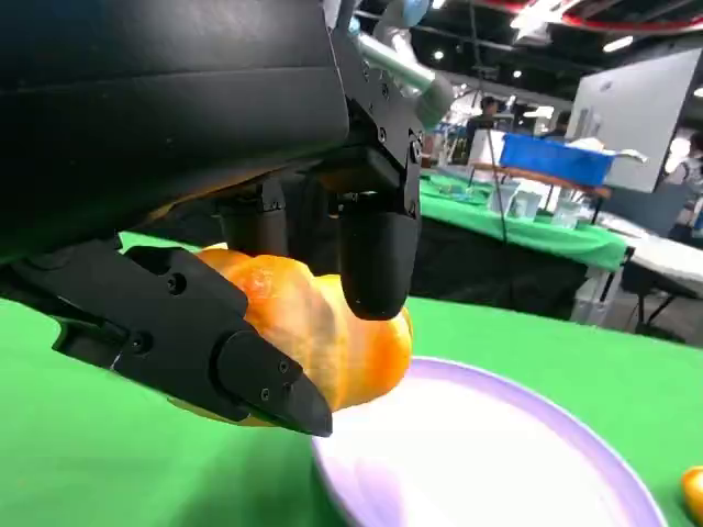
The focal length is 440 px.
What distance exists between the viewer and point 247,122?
0.070 m

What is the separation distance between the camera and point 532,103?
17.879 ft

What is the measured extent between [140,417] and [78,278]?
21.8 centimetres

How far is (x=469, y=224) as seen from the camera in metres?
0.895

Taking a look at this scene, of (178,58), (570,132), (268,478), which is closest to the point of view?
(178,58)

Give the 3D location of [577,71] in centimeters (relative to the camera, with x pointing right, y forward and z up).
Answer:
(271.8, 530.1, 240.6)

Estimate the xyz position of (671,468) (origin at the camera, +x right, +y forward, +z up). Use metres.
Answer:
(0.227, 0.309, -0.147)

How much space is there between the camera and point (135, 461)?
222 millimetres

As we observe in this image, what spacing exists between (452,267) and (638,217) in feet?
3.333

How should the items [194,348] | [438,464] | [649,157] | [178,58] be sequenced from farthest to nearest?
1. [649,157]
2. [438,464]
3. [194,348]
4. [178,58]

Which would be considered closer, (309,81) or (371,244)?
(309,81)

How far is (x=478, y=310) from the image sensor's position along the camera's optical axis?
569mm

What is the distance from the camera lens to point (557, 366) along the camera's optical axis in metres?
0.442

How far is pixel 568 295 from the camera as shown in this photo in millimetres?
937

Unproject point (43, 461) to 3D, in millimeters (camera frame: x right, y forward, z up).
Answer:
(-155, 211, -97)

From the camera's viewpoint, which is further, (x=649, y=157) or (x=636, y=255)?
(x=649, y=157)

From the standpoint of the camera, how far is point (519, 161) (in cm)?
103.5

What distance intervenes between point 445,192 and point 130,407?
893mm

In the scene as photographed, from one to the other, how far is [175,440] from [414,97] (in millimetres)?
1504

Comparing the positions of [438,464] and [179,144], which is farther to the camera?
[438,464]

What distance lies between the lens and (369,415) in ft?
0.931

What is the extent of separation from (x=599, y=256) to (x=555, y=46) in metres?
5.477

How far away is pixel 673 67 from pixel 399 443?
1.381m
